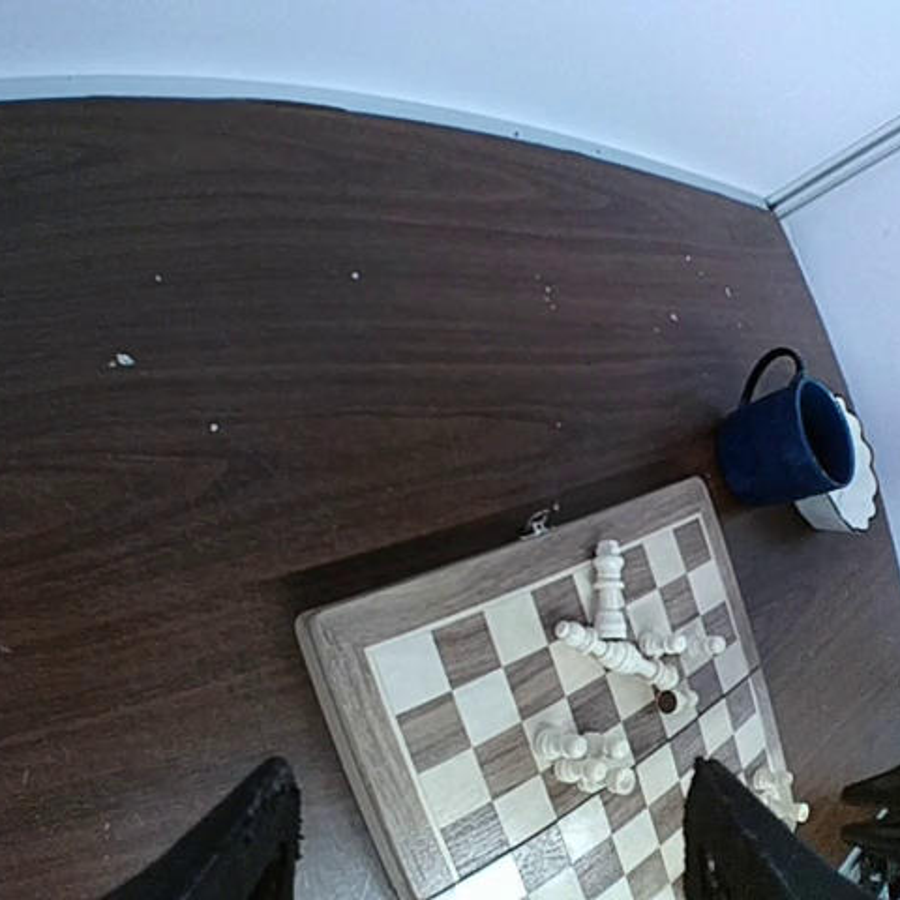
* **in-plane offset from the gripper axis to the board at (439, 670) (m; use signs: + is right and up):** -0.02, -0.11
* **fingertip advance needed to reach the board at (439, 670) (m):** 0.15
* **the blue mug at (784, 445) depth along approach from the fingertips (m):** 0.33
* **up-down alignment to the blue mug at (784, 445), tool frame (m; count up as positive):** -0.07
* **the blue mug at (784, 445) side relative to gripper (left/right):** right
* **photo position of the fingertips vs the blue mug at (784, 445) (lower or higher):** lower
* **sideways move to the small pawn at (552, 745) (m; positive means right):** 0.03
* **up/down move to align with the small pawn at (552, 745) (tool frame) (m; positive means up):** -0.16
